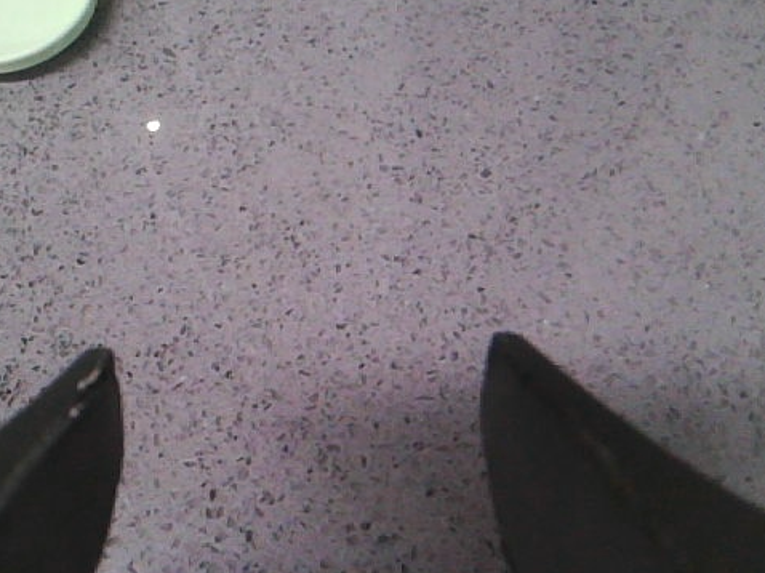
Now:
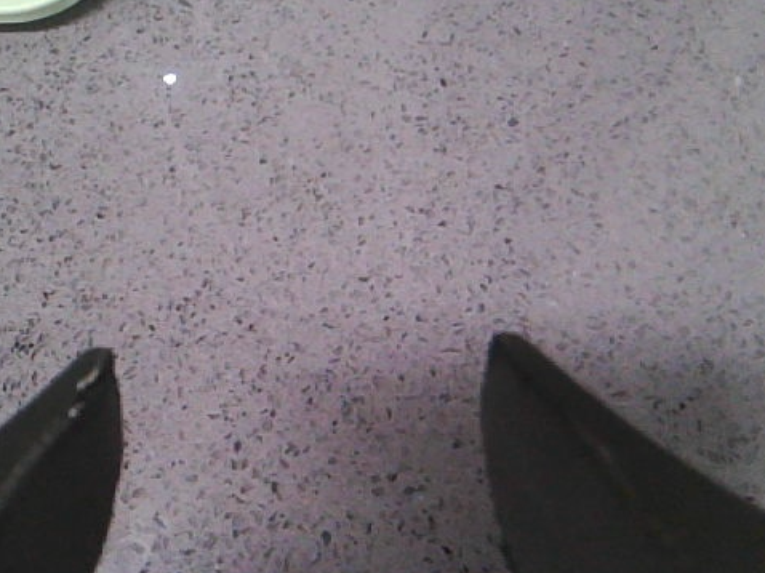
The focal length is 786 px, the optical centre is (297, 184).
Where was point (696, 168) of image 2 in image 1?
[662, 220]
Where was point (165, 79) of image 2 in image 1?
[148, 126]
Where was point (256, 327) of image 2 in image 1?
[233, 374]
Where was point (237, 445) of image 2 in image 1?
[212, 493]
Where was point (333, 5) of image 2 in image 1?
[313, 57]
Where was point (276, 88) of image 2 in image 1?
[256, 137]
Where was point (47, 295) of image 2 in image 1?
[26, 341]
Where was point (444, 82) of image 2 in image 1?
[419, 133]
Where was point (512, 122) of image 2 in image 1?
[485, 173]
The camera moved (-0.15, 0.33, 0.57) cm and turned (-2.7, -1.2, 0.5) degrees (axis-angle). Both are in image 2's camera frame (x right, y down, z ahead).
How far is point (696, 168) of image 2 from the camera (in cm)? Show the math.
Same point in image 1: (662, 220)
Lens distortion: small
Corrected for the turn = (662, 220) rotated by (2.7, 1.2, -0.5) degrees = (682, 180)
Parallax in x = 682 - 696 = -14 px
Pixels from centre = 682 - 297 = 385 px
Depth = (focal length × move right - pixels from centre × move ahead) / parallax = (786 × (-0.15) - 385 × 0.57) / (-14) = (-117.9 - 219.45) / (-14) = -337.35 / (-14) = 24.1 cm
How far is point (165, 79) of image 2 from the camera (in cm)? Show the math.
Same point in image 1: (148, 126)
Lens distortion: small
Corrected for the turn = (148, 126) rotated by (2.7, 1.2, -0.5) degrees = (164, 90)
Parallax in y = 90 - 79 = 11 px
Pixels from centre = 90 - 184 = -94 px
Depth = (focal length × move down - pixels from centre × move ahead) / parallax = (786 × 0.33 - (-94) × 0.57) / 11 = (259.38 - (-53.58)) / 11 = 312.96 / 11 = 28.5 cm
